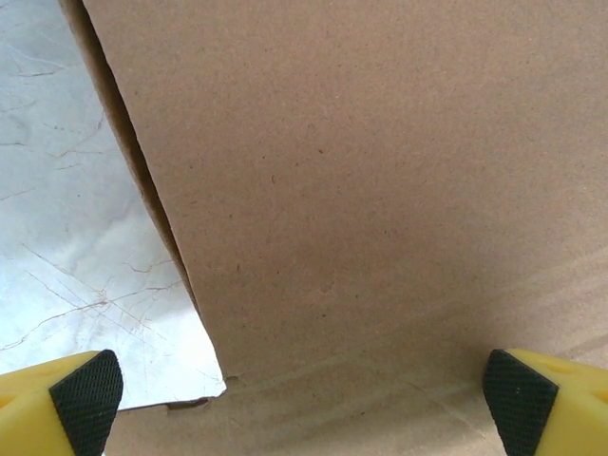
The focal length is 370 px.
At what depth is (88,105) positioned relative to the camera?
136 millimetres

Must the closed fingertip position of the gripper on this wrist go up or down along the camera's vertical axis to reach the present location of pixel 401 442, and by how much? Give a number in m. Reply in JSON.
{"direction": "down", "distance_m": 0.024}

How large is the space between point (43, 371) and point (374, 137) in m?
0.09

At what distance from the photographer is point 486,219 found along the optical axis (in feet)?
0.32

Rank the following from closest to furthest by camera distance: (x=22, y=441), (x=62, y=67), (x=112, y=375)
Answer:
1. (x=22, y=441)
2. (x=112, y=375)
3. (x=62, y=67)

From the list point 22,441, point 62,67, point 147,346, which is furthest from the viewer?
point 147,346

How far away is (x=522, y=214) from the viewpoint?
9.8 cm

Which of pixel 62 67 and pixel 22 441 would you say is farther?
pixel 62 67

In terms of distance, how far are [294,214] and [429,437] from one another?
7.3cm

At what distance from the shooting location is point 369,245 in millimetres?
95

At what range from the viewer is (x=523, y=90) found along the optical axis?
9.6 centimetres

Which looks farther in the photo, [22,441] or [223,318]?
[223,318]

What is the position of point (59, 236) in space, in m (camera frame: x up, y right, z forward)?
(-0.003, -0.093, 0.144)

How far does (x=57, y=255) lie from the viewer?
0.14 m

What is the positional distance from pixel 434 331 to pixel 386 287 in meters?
0.02

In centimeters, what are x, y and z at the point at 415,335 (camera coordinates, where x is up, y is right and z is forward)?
(-2.8, 3.1, 9.8)

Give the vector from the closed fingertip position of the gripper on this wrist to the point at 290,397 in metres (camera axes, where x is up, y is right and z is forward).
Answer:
(-0.010, -0.003, 0.007)

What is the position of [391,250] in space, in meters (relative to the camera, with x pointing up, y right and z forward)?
(-0.005, 0.024, 0.095)

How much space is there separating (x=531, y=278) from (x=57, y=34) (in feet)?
0.56

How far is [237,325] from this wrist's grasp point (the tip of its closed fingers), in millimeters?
20

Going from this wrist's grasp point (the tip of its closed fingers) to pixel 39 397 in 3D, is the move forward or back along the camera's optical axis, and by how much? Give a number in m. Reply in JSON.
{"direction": "back", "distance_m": 0.026}

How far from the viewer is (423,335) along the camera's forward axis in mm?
98

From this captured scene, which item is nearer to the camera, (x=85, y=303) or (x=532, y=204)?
(x=532, y=204)

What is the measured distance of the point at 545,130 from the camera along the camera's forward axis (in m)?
0.10

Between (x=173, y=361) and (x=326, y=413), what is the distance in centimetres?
8.8

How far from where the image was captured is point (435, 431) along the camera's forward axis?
0.338 feet

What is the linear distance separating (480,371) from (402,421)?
2.5 cm
